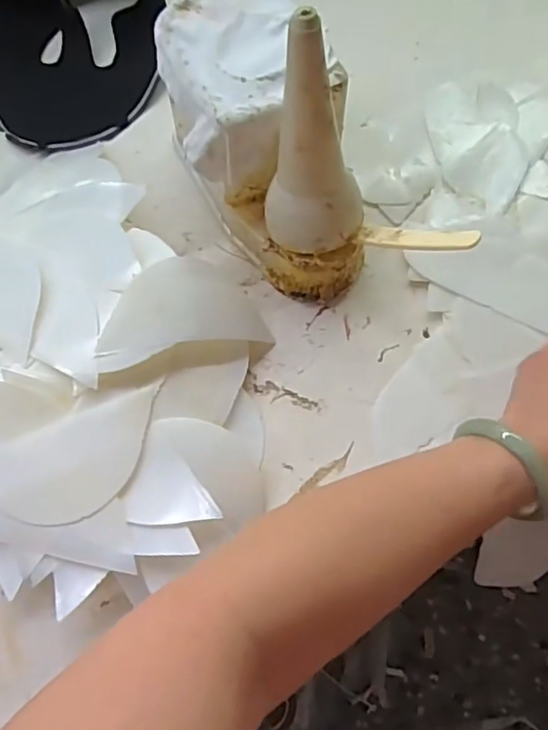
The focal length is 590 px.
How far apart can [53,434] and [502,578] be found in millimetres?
312

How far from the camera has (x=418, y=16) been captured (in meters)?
0.59

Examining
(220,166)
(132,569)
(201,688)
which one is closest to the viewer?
(201,688)

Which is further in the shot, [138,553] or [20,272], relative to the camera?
[20,272]

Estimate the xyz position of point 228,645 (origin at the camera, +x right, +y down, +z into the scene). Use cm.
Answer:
(-1.8, 10.8, 22.8)

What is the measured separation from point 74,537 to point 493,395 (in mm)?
303

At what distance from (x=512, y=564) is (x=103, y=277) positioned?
1.121 feet

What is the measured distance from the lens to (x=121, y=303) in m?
0.40

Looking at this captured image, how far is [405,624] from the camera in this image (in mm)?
1035

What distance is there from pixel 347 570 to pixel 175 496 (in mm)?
152

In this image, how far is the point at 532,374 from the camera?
0.38 meters

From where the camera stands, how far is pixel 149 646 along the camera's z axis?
0.22 metres

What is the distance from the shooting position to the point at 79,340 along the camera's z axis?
0.40 m

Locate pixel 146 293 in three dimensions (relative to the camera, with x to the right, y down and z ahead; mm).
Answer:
(-89, -50, 413)

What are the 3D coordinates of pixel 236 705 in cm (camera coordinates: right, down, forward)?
(-1.4, 12.8, 22.3)

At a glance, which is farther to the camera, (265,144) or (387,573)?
(265,144)

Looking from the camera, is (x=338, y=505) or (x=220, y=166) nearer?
(x=338, y=505)

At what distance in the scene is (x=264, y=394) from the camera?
44.1 cm

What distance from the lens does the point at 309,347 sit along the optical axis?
45.7 cm

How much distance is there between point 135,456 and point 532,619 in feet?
3.01

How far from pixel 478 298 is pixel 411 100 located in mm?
218

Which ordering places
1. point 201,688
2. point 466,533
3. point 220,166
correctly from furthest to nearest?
1. point 220,166
2. point 466,533
3. point 201,688

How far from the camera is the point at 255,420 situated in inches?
16.93
